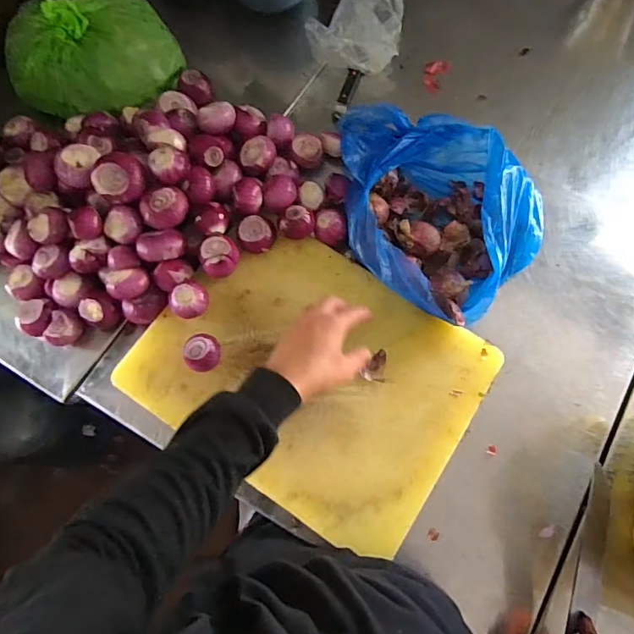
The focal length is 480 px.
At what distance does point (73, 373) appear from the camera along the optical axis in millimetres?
651

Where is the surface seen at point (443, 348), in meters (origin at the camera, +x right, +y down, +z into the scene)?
(0.161, 0.039, 0.587)

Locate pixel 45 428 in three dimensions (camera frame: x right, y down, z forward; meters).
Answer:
(-0.612, 0.255, 1.159)

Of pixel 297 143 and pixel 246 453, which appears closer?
pixel 246 453

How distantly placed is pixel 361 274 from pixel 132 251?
29.2cm

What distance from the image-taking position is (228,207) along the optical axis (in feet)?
2.170

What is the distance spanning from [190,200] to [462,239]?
361mm

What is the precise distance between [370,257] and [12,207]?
0.483 m

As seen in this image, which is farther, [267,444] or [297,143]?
[297,143]

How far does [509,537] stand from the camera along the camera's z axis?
54.9cm

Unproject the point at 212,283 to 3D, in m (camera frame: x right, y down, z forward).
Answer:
(-0.132, -0.044, 0.637)

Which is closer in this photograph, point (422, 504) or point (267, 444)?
point (267, 444)

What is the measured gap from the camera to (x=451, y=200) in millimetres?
657

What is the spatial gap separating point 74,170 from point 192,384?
0.298 metres

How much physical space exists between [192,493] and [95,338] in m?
0.340

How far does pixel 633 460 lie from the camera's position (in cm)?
57.9

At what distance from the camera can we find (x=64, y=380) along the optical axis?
0.647 m

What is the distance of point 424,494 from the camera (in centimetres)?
54.3

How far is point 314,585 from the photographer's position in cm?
36.3

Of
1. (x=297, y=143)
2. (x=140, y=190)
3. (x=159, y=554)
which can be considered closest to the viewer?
(x=159, y=554)

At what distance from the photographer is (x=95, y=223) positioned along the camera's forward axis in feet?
2.046

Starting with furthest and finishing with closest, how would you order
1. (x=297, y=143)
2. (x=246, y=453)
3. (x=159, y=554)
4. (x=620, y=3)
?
(x=620, y=3)
(x=297, y=143)
(x=246, y=453)
(x=159, y=554)

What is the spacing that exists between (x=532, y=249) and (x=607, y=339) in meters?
0.154
